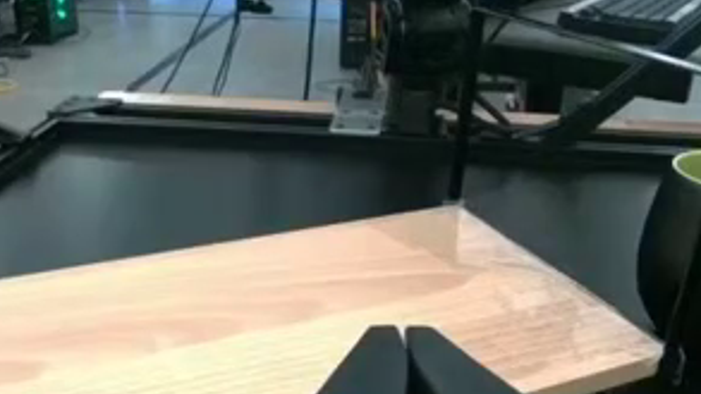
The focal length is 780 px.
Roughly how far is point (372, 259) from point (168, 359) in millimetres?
148

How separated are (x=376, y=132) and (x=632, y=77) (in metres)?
0.246

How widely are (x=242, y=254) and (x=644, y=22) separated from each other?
68.0 cm

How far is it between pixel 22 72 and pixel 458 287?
13.496ft

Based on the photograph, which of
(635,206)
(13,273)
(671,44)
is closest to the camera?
(13,273)

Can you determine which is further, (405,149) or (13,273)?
(405,149)

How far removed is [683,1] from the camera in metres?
1.065

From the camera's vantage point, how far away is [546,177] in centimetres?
71.1

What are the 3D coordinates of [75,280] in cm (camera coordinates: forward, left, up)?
(42.4, 15.3, -4.7)

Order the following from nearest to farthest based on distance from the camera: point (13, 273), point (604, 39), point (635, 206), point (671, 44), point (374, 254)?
1. point (374, 254)
2. point (13, 273)
3. point (635, 206)
4. point (671, 44)
5. point (604, 39)

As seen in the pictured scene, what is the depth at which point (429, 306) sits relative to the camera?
0.417m

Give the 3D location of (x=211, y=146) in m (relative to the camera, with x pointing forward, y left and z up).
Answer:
(0.765, 0.137, 0.049)

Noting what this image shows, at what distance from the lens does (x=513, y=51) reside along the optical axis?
3.266 ft

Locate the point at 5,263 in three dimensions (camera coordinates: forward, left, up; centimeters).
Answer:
(53.4, 24.1, -4.7)

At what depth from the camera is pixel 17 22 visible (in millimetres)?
4664

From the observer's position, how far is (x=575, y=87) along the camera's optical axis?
98.5 centimetres

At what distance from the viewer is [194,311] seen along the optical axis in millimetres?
402

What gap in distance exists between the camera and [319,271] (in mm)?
450

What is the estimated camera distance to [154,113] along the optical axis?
849 mm

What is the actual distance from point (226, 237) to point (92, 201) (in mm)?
135

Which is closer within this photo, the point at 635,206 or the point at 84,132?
the point at 635,206

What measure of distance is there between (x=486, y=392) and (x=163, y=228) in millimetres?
536
